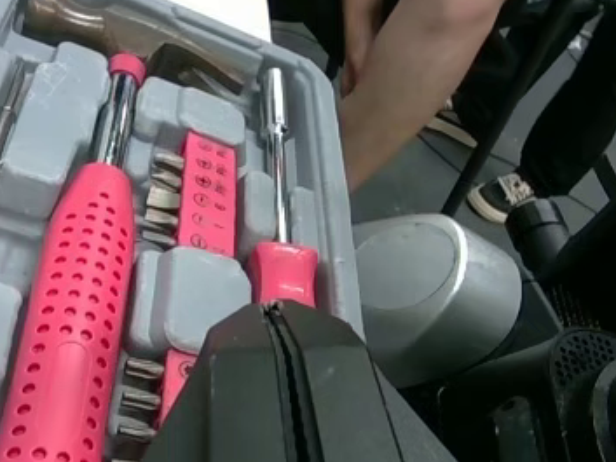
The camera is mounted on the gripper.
Of the bit rack at column 194, row 222 and the pink screwdriver at column 53, row 370, the camera is closer to the pink screwdriver.
Looking at the surface at column 260, row 96 and the surface at column 252, row 380, the one further back is the surface at column 260, row 96.
The straight-line distance between the bit rack at column 194, row 222 and the pink screwdriver at column 53, row 370 is 6.0 cm.
Given the surface at column 164, row 304 and the surface at column 325, row 234, the farther one from the lens is the surface at column 325, row 234.
Measured from the camera, the farther of the surface at column 126, row 433 and the surface at column 0, row 86 is the surface at column 0, row 86.
The camera's distance to the surface at column 222, row 32 comes out to 24.0 cm.
A string stretched from the surface at column 222, row 32 to the surface at column 126, row 433 would measure 15.1 cm.
